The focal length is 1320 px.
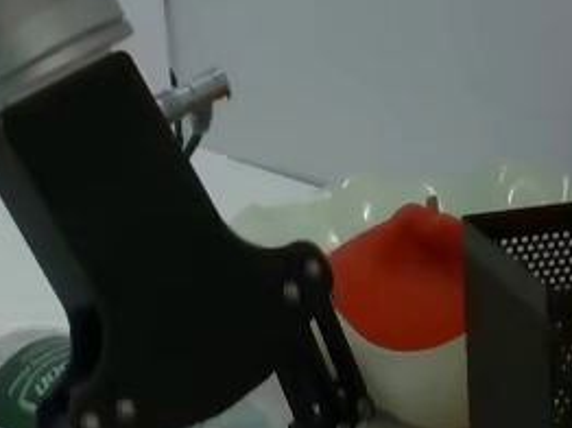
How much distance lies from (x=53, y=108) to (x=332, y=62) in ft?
1.704

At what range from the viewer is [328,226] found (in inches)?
25.04

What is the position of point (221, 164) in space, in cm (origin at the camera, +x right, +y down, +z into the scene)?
(-4.5, -3.4, 92.0)

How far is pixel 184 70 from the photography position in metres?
0.963

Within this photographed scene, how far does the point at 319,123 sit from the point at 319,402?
480 millimetres

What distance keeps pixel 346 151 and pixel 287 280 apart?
48.2 cm

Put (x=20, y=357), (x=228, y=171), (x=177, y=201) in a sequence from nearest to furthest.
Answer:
(x=177, y=201) → (x=20, y=357) → (x=228, y=171)

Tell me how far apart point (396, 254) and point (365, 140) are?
0.959 ft

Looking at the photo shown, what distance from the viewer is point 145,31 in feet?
3.139

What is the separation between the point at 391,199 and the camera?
0.644 metres

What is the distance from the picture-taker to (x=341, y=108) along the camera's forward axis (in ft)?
2.668

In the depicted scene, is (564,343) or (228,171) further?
(228,171)

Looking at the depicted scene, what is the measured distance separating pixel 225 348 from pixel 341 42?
0.498 meters

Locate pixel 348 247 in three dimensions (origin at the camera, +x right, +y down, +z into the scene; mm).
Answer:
(24, 13, 516)

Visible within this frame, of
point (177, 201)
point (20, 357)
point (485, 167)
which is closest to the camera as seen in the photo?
point (177, 201)

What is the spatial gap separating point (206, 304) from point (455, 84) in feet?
1.404

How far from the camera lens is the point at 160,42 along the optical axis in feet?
3.163

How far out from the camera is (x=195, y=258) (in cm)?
31.7

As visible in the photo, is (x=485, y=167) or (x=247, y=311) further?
(x=485, y=167)

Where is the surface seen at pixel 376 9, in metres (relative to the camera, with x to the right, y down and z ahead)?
(0.052, -0.118, 0.762)

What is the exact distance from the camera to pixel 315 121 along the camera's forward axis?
839mm

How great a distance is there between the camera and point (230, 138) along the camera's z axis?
36.71 inches
